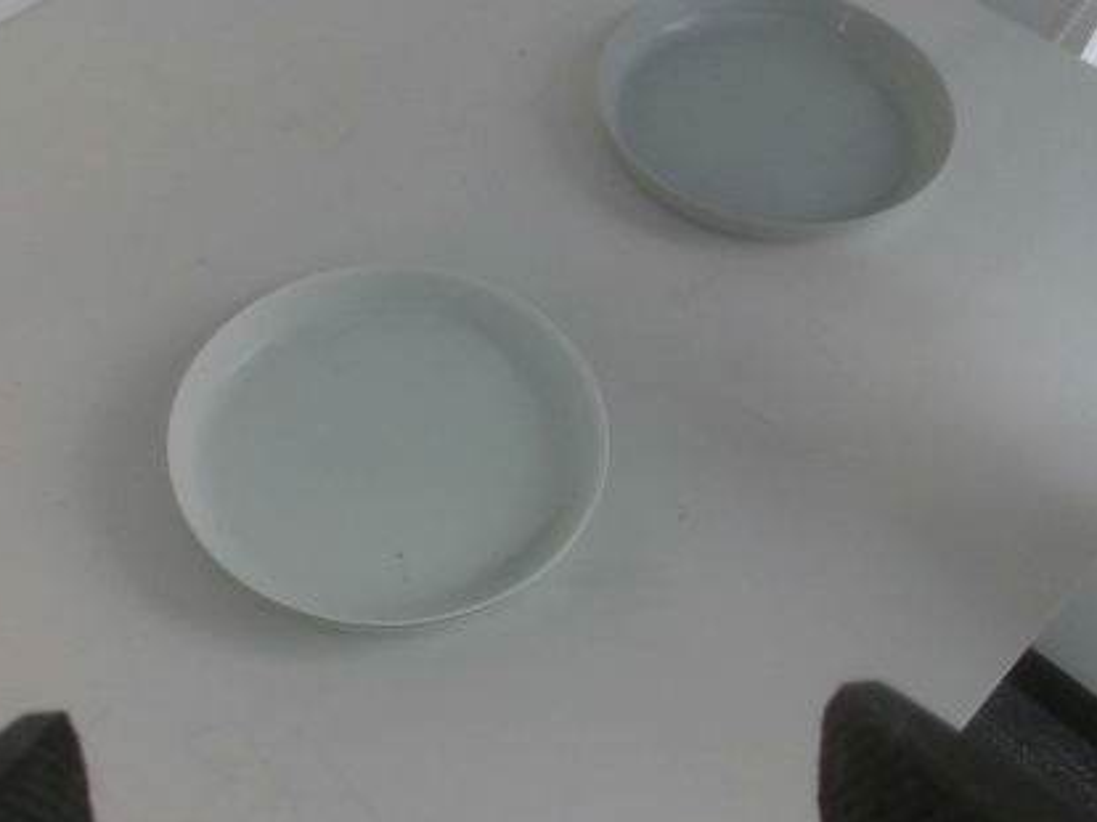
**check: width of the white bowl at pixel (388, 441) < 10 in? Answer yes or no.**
Yes

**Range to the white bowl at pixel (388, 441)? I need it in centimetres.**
53.5 cm

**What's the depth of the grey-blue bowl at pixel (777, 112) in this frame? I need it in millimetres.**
663 mm

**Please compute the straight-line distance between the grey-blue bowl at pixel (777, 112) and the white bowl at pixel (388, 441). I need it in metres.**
0.308 m

